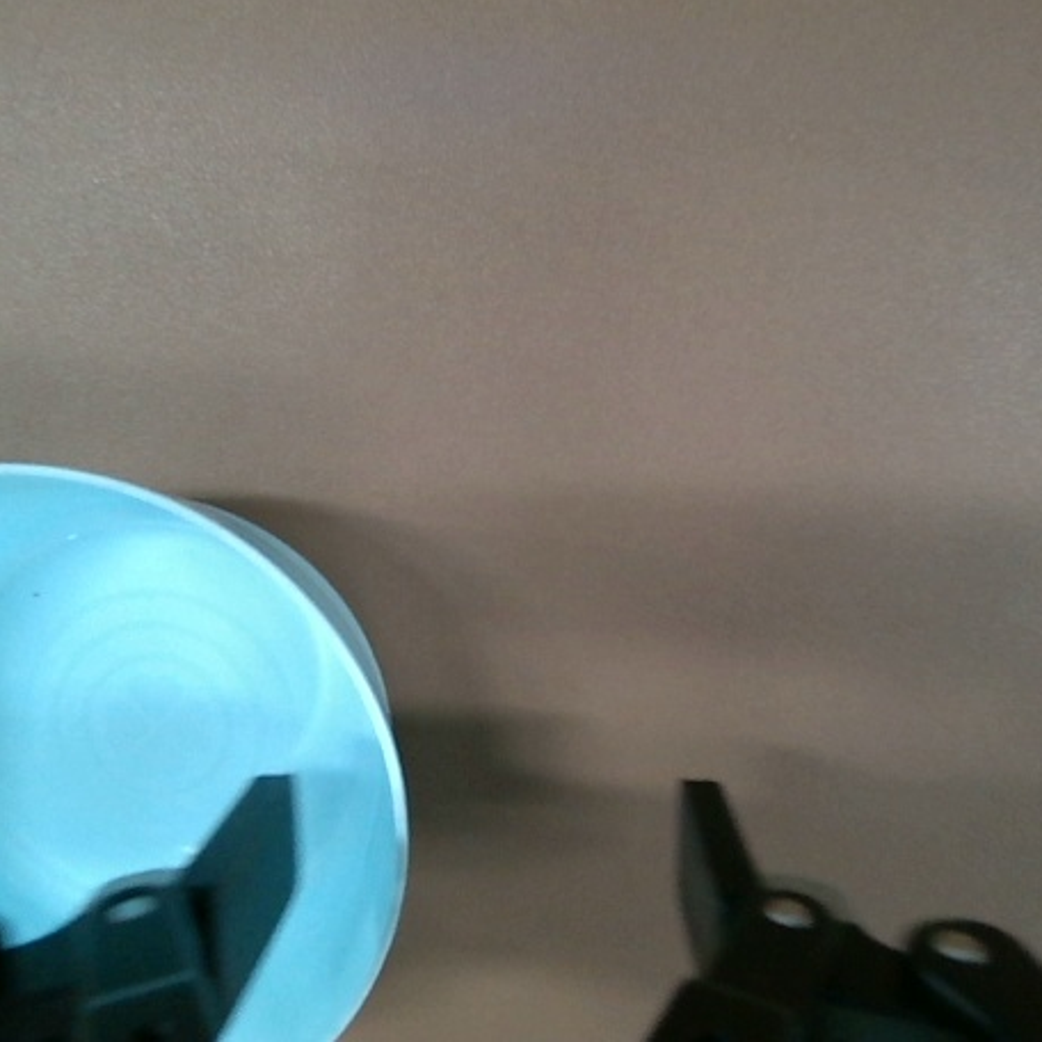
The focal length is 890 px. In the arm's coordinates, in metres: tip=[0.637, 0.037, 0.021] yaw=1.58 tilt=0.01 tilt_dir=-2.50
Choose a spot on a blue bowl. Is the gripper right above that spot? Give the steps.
Blue bowl: at (67, 659)
Where the gripper would land: (501, 762)
Gap right in the picture ≈ -0.089 m
Gap up in the picture ≈ 0.026 m
Picture right, in the arm's axes = (cos(yaw), sin(yaw)) = (cos(1.58), sin(1.58)) = (-0.009, 1.000)
Picture up, in the arm's axes = (-sin(yaw), cos(yaw)) = (-1.000, -0.009)
Move = gap right × picture right + gap up × picture up = -0.089 × (-0.009, 1.000) + 0.026 × (-1.000, -0.009) = (-0.025, -0.089) m
Goal = tip + move = (0.637, 0.037) + (-0.025, -0.089) = (0.612, -0.052) m
Length of the move = √((-0.025)² + (-0.089)²) = 0.092 m
Lined up (within 0.02 m)? 0.092 ≥ 0.02, so no
